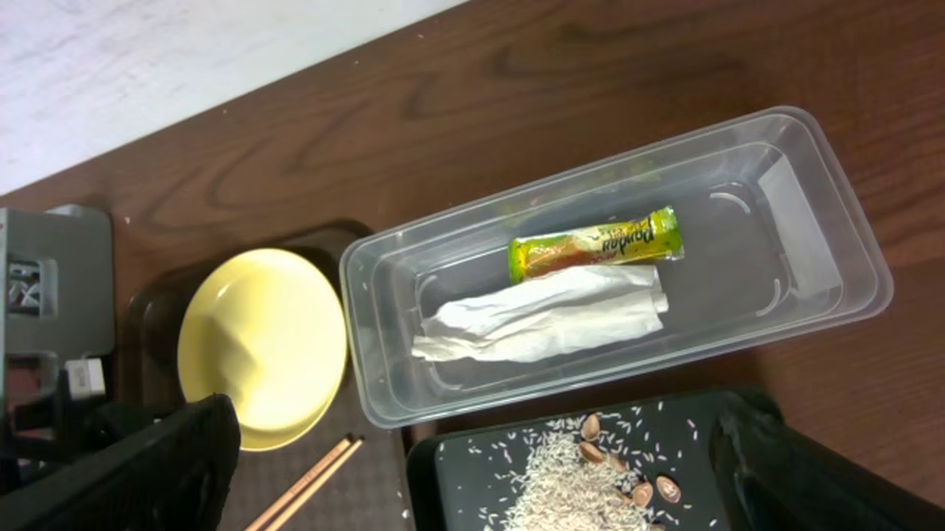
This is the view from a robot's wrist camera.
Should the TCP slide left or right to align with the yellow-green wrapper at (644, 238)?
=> right
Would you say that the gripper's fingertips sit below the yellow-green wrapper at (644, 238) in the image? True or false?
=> true
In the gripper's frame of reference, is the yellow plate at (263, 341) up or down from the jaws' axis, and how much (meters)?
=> 0.191 m down
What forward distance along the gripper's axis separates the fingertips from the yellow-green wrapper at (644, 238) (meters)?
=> 0.268 m
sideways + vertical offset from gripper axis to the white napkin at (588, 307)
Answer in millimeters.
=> 88 mm to the right, 107 mm down
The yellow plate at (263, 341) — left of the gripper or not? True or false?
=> true
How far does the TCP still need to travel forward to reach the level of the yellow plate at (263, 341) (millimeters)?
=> 318 mm
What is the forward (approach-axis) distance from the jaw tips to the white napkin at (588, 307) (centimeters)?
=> 24.1 cm
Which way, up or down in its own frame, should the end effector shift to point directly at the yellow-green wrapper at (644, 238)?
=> down
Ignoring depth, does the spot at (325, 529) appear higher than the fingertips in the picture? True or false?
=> false
